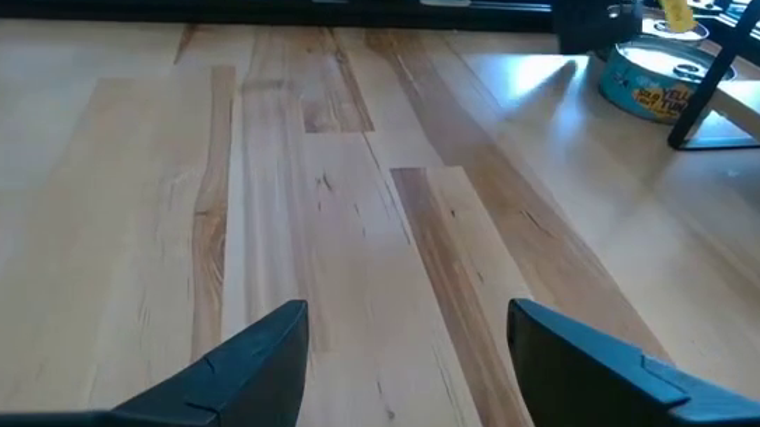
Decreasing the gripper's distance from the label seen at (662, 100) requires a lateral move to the right.
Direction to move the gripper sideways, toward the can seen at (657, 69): right.
